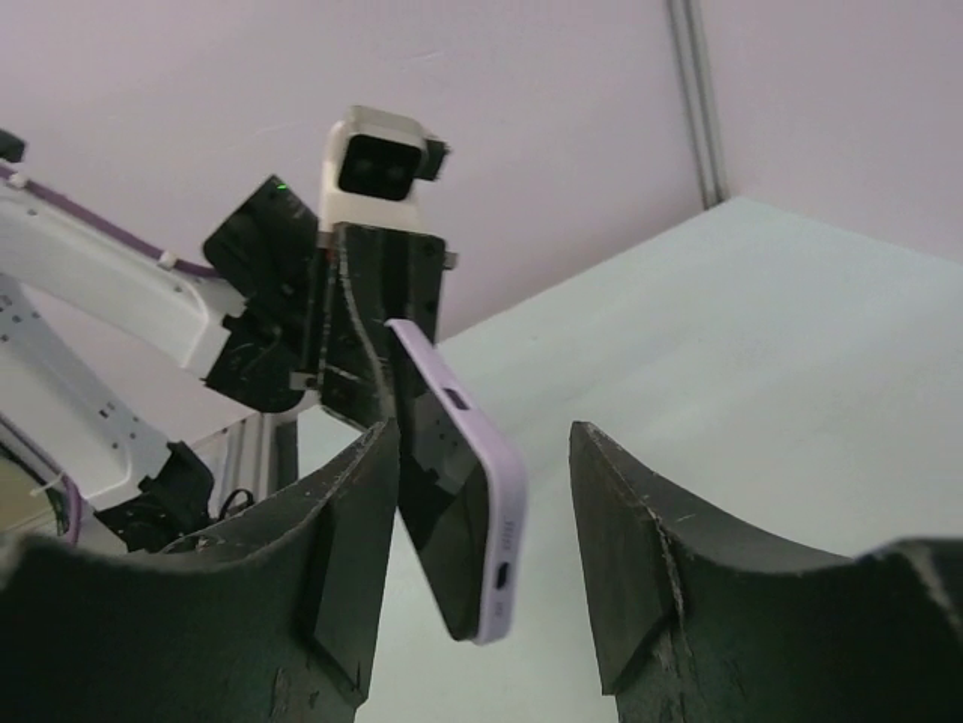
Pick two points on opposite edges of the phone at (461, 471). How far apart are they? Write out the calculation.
Real span ≈ 9.3 cm
Edge pixels: (455, 376), (472, 640)
Span in the image = √((472 - 455)² + (640 - 376)²) = 265 px
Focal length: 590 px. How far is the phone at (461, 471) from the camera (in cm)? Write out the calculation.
Depth = focal length · real span / span in the image = 590 · 9.3 / 265 = 20.7 cm
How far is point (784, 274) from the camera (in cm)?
65.2
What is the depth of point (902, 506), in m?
0.391
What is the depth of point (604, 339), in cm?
68.0
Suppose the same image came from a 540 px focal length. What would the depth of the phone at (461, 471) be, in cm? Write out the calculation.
Depth = focal length · real span / span in the image = 540 · 9.3 / 265 = 19.0 cm
